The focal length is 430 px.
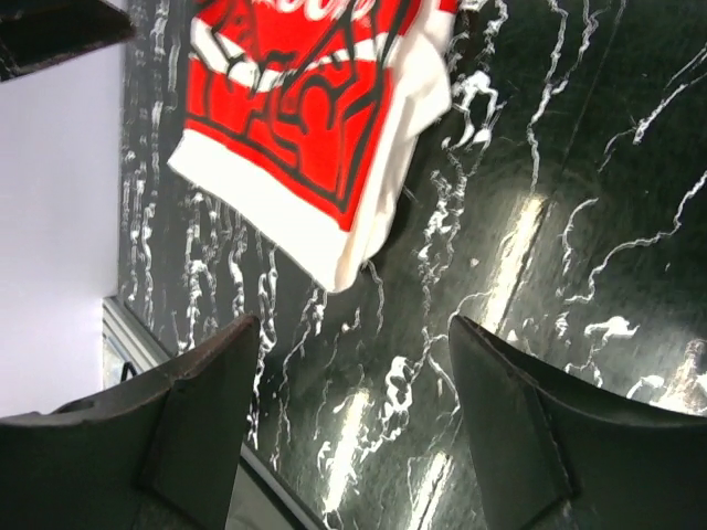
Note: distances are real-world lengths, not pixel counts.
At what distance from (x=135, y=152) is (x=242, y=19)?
313 millimetres

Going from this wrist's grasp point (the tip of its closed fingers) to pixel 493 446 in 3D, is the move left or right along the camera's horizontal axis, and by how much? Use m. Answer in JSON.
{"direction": "right", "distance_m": 0.034}

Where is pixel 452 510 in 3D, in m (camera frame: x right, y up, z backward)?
(0.065, -0.167, -0.297)

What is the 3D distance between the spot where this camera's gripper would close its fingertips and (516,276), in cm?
13.5

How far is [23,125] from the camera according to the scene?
56.1 centimetres

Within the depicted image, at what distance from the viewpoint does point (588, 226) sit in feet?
0.715

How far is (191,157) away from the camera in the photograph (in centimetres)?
41.0

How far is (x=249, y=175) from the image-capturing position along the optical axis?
369 millimetres

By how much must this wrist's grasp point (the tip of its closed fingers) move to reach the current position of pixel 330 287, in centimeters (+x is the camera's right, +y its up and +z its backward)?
(-1.8, 0.7, -16.1)

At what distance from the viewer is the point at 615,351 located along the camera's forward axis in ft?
0.709

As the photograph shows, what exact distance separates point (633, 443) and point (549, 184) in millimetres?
201

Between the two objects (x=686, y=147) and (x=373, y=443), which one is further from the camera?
(x=373, y=443)

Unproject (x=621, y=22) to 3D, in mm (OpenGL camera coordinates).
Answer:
(122, 114, -198)

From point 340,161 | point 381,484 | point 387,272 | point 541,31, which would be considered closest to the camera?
point 541,31

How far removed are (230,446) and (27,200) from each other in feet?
2.175

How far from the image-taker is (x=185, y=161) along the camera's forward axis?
1.361 feet

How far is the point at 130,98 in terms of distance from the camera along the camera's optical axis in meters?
0.567

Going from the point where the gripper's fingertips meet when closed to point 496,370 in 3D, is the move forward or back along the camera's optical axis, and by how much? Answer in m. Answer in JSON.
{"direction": "back", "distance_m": 0.049}

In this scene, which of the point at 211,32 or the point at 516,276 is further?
the point at 211,32

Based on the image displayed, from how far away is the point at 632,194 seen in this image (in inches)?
8.00

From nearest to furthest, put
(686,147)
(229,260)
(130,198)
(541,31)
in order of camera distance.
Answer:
(686,147)
(541,31)
(229,260)
(130,198)

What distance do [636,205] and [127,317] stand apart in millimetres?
690

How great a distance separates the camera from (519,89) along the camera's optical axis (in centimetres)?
23.2

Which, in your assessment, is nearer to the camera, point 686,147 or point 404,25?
point 686,147

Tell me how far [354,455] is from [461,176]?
24.2 cm

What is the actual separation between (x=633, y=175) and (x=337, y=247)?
0.174 meters

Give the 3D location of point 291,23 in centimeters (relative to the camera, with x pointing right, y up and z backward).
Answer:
(-4.7, 17.4, -30.4)
